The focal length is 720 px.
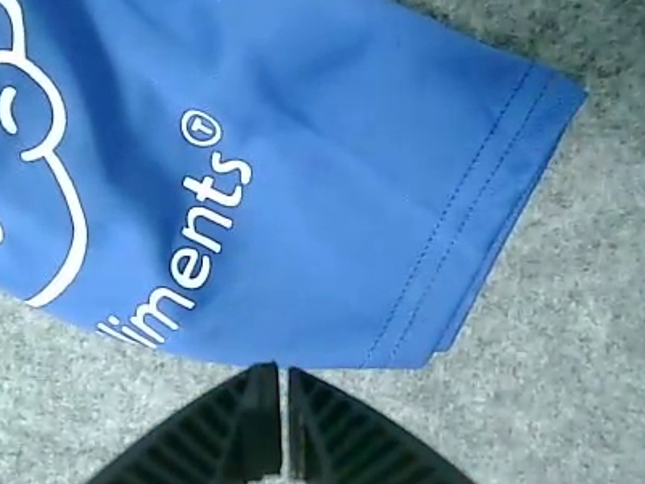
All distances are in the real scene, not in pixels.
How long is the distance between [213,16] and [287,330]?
96 mm

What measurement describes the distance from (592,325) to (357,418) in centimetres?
13.9

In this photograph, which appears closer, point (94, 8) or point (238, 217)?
point (94, 8)

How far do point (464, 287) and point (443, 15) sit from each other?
0.266ft

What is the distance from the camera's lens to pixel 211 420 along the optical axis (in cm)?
11.2

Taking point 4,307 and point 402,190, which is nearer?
point 402,190

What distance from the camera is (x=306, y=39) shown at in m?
0.21

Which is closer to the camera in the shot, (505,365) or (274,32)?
(274,32)

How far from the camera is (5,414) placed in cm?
26.2

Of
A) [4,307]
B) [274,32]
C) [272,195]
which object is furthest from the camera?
[4,307]

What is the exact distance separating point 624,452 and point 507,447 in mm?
37

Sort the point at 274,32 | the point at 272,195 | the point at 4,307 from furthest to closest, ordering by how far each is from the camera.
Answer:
the point at 4,307
the point at 272,195
the point at 274,32

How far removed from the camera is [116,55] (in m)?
0.21

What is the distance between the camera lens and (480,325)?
23.2 cm

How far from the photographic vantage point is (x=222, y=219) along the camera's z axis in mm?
226

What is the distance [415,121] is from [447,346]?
7.1cm

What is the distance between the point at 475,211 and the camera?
0.22 m

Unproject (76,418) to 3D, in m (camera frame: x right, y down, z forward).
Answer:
(-0.088, 0.063, 0.259)

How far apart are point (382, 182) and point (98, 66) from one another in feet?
0.29

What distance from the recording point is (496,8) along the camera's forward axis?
211 millimetres

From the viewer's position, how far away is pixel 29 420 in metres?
0.26

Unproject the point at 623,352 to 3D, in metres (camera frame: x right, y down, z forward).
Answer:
(0.094, 0.035, 0.227)

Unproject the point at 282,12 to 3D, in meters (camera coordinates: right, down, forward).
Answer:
(-0.011, -0.064, 0.204)
